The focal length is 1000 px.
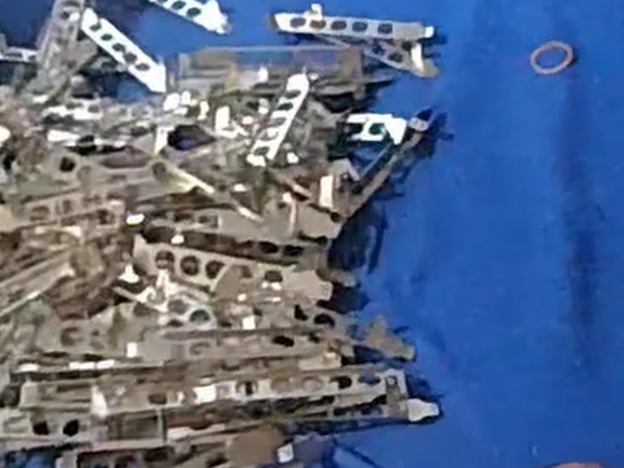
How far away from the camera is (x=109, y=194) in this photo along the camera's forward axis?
645mm

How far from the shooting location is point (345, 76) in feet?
2.397

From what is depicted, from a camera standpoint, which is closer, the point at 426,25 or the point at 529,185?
the point at 529,185

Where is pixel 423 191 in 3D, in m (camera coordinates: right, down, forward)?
(0.073, -0.028, 0.655)

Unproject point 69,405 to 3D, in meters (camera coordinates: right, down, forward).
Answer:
(-0.131, 0.094, 0.576)

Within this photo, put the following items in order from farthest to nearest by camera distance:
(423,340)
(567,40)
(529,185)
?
(567,40) → (529,185) → (423,340)

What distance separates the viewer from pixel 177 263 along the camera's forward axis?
61.7cm

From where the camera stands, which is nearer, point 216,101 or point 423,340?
point 423,340

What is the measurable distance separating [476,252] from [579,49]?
20.4 cm

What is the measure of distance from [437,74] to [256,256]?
0.211m

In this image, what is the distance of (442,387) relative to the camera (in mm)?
562

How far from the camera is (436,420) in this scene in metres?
0.551

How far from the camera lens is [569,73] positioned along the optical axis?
2.331 ft

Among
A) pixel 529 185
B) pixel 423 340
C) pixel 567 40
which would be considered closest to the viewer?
pixel 423 340

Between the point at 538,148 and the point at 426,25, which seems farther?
the point at 426,25

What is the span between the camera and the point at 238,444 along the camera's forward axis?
539 millimetres

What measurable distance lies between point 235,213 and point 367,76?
0.549 feet

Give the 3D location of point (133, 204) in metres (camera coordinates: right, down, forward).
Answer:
(-0.107, -0.017, 0.645)

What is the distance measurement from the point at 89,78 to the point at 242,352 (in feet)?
0.990

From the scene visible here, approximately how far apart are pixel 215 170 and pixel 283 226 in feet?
0.223

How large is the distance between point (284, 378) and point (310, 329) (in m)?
0.034

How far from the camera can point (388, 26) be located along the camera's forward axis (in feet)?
2.481

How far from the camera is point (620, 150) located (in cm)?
65.3
